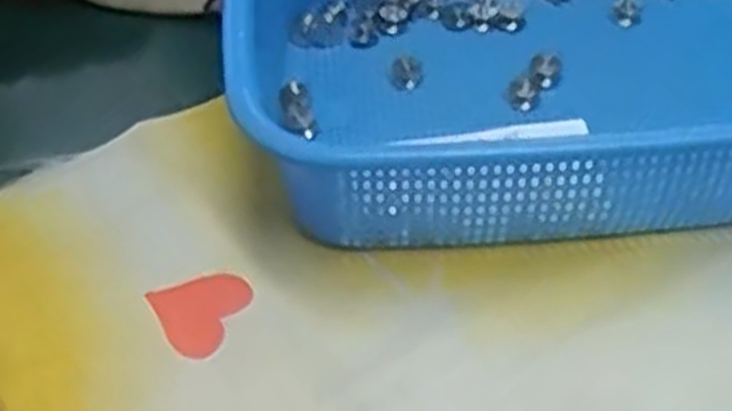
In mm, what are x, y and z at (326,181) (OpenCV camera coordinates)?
(-15, -9, 381)

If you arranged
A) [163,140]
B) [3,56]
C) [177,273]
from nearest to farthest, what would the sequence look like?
[177,273] → [163,140] → [3,56]

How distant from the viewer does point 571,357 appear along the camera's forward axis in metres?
0.383

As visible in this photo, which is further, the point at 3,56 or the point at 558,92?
the point at 3,56

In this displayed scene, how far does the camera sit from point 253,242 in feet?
1.425

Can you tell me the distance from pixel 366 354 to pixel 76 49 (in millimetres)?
293

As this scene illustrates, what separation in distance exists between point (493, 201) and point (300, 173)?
7.6 centimetres

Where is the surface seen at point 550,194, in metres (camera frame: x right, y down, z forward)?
(0.071, -0.004, 0.394)

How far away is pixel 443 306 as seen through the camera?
40.3 centimetres

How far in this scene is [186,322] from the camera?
40.6cm

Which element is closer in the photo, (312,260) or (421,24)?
(312,260)

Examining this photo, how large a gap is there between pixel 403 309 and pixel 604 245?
9.0cm

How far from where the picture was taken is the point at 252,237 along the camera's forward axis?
0.436 m

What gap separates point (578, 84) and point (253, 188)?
16.5cm

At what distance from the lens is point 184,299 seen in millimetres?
416

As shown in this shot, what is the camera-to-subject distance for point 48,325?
412mm

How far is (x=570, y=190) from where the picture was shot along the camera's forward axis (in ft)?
1.288

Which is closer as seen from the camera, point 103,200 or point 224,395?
point 224,395

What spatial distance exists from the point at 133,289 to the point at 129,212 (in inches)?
1.86

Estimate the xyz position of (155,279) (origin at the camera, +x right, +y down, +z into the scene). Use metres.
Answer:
(-0.088, 0.031, 0.422)

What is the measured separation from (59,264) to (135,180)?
0.177 feet

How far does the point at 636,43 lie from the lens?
1.667 feet

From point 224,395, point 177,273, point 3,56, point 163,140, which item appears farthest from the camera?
point 3,56
